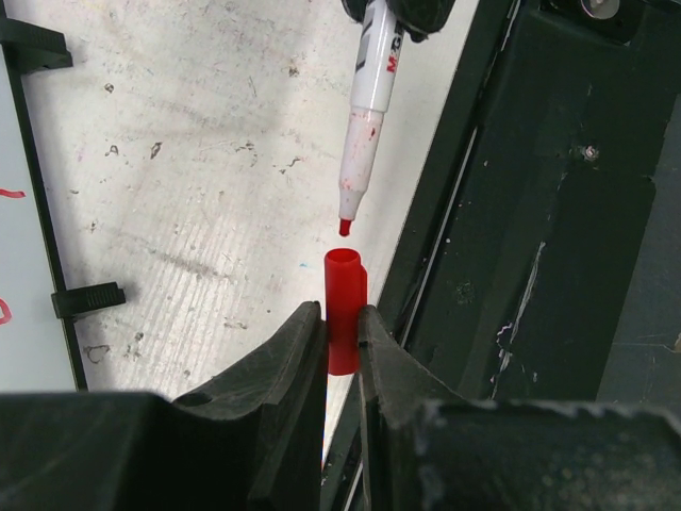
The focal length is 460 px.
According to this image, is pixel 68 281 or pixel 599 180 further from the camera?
pixel 599 180

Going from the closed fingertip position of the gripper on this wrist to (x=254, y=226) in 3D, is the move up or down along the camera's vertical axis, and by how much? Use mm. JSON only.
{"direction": "up", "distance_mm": 36}

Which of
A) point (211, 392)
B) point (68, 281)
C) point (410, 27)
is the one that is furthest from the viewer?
point (68, 281)

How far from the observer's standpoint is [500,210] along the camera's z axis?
0.299 meters

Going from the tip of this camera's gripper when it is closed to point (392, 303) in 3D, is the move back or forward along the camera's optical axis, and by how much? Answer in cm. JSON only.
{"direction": "forward", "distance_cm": 14.0}

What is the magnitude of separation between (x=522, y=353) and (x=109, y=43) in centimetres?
31.8

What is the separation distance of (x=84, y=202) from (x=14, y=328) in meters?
0.081

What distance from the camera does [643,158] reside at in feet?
1.024

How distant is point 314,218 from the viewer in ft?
0.932

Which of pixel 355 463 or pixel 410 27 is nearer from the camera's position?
pixel 410 27

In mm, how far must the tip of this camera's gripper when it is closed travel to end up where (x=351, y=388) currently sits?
148

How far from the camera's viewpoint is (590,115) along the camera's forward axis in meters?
0.309

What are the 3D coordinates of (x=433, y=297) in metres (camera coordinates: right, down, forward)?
(0.060, 0.027, 0.292)

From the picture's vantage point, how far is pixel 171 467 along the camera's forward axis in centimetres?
3.9

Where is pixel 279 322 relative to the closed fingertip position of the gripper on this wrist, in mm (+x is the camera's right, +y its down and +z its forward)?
(-37, 21, 129)

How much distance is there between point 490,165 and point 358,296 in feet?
0.656

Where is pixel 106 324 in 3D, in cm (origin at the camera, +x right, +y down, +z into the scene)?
(-13.3, 3.9, 26.6)

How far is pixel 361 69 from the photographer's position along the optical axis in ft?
0.358

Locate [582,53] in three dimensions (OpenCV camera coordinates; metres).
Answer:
(0.167, -0.139, 0.311)

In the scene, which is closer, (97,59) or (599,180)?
(97,59)

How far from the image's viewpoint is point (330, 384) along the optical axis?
28.2 cm

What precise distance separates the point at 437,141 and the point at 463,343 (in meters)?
0.131

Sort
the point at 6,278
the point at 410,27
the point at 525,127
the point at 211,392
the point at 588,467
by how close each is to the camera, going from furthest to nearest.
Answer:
the point at 525,127 > the point at 6,278 > the point at 410,27 > the point at 211,392 > the point at 588,467

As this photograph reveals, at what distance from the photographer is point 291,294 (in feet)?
0.920

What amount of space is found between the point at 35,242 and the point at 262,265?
0.382 ft

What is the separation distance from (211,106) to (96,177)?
7.8 centimetres

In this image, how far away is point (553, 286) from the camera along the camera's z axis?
299mm
